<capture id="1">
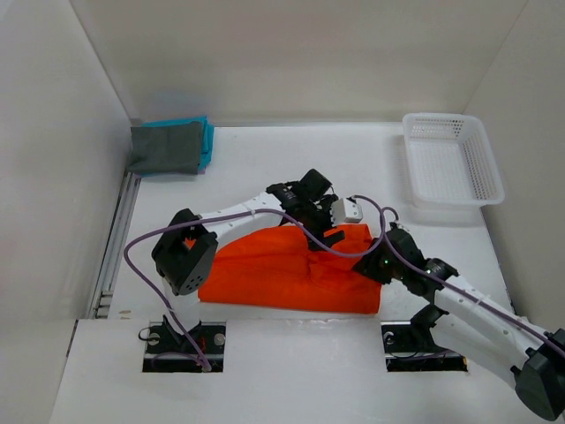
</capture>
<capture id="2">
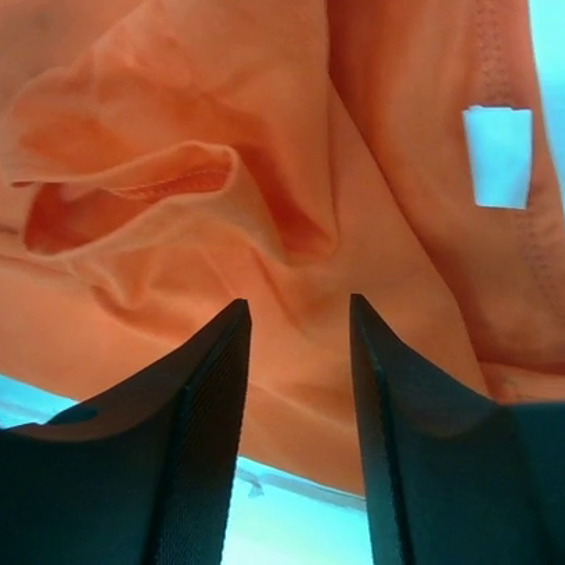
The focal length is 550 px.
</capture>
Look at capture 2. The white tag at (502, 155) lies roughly 6.7 centimetres from the fingertips.
